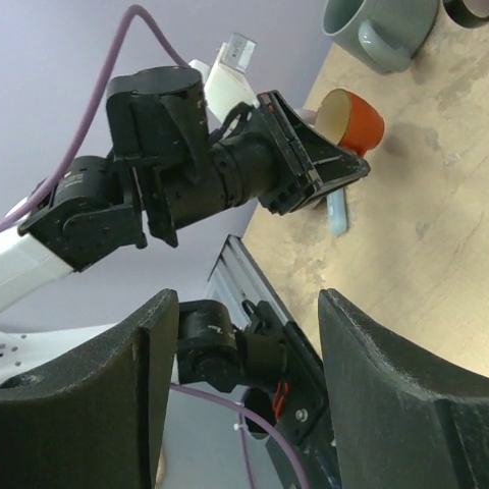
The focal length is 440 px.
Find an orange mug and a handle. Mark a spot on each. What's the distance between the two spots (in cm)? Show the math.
Orange mug: pixel (350, 124), depth ≈ 41.9 cm
Handle: pixel (389, 56), depth ≈ 45.1 cm
Offset in the image plane ≈ 9.3 cm
Depth offset = 45.1 - 41.9 = 3.2 cm
Distance = √(offset in the image plane² + depth offset²) = √(9.3² + 3.2²) = 9.8 cm
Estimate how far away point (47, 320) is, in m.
0.753
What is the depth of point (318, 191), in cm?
38.2
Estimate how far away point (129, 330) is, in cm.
10.3
